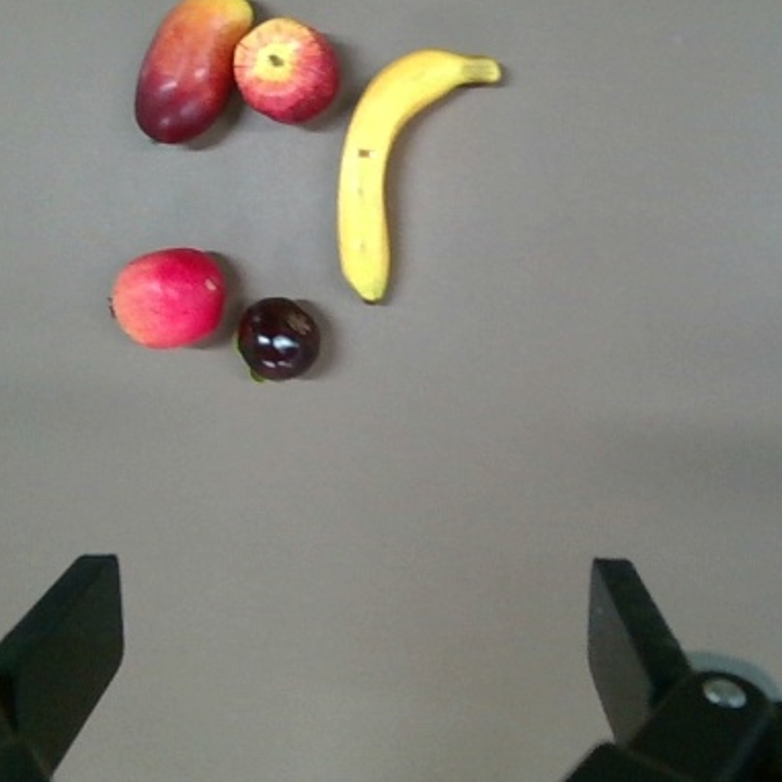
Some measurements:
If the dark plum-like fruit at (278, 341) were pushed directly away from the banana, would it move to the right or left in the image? left
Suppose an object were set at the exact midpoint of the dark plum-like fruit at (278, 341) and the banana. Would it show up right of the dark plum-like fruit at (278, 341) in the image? yes
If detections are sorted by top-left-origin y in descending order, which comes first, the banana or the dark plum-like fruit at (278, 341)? the dark plum-like fruit
